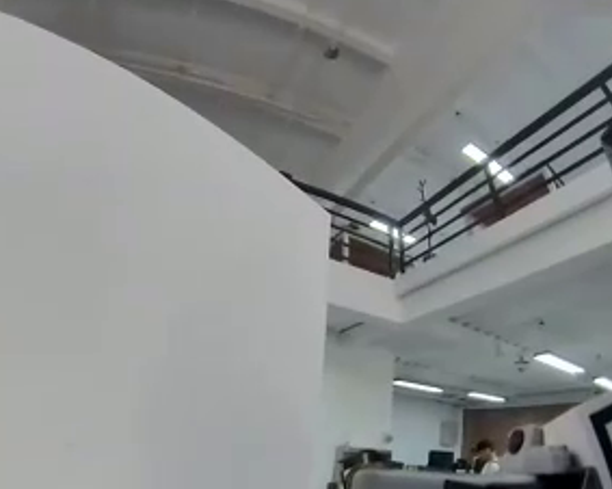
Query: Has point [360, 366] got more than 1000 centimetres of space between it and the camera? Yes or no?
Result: No
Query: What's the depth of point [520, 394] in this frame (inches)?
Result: Roughly 229.0 inches.
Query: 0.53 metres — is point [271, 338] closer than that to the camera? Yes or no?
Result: No
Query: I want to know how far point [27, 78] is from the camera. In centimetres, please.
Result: Depth: 112.1 centimetres.
